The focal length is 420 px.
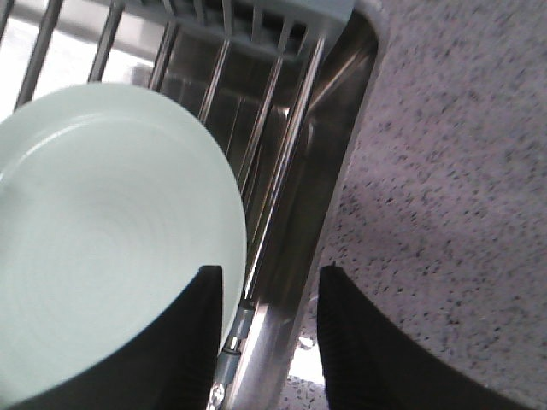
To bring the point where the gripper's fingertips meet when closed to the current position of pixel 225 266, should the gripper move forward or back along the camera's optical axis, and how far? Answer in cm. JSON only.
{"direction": "forward", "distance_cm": 8.3}

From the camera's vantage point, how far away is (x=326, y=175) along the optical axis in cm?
21.0

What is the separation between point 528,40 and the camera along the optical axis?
0.208 meters

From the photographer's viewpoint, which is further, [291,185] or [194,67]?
[194,67]

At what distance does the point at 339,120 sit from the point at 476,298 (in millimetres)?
107

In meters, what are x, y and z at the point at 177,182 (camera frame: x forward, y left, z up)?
(0.223, 0.051, 0.005)

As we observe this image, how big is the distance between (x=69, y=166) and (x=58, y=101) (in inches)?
1.40

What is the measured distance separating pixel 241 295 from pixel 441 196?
0.350 ft

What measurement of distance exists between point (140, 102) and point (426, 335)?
0.180 m

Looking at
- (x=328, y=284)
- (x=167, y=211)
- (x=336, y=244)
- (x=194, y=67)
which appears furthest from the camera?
(x=194, y=67)

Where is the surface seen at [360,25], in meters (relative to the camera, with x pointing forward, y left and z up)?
(0.211, -0.042, 0.082)

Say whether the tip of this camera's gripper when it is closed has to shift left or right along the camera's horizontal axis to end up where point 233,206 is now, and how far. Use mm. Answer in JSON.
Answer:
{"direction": "left", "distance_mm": 20}

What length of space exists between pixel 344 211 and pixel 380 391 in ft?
0.406

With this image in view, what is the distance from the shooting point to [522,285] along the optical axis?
0.204 metres

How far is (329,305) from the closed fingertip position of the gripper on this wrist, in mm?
15

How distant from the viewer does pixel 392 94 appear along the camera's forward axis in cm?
20.3

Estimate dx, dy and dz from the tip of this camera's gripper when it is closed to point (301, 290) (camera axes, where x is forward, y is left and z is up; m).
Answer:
(0.079, -0.012, -0.017)

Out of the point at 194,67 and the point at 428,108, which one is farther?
the point at 194,67

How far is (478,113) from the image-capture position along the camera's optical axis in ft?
0.675

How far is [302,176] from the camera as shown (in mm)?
232

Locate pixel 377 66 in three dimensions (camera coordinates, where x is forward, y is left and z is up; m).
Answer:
(0.205, -0.049, 0.060)

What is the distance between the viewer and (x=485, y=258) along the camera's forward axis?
20.4 cm

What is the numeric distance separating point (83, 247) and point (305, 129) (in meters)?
0.137

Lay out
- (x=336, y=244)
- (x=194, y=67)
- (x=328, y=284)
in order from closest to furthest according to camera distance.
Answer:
(x=328, y=284) < (x=336, y=244) < (x=194, y=67)

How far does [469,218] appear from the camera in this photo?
0.204 meters

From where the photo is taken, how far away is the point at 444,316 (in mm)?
201

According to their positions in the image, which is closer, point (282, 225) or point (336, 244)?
point (336, 244)
